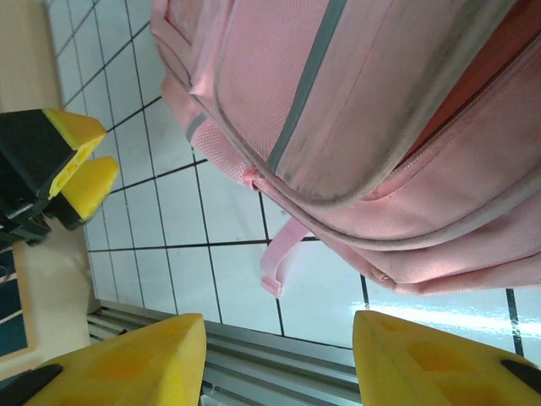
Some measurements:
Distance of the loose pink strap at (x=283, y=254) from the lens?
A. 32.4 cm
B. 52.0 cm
A
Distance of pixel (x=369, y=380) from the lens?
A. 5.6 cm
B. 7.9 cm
B
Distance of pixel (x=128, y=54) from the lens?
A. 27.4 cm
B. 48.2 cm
B
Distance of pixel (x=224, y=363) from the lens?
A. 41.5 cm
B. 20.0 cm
A
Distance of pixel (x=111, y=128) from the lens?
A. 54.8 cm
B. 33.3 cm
A
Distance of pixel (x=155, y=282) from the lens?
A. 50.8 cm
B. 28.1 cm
A
